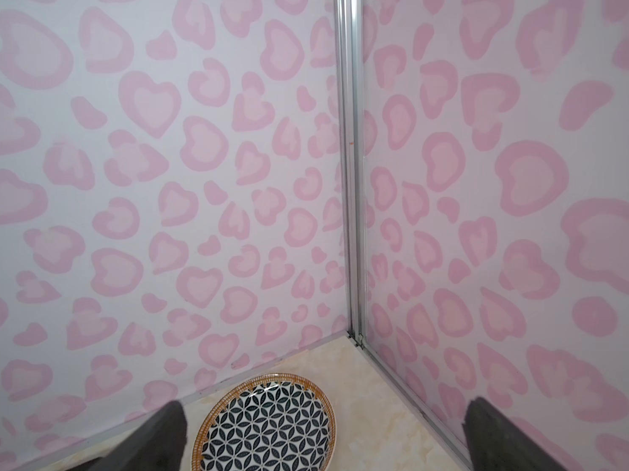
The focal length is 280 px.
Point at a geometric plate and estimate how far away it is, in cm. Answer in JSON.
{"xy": [265, 435], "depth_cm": 43.0}
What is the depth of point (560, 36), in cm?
24.3
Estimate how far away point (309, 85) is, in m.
0.472
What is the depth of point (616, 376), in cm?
26.2
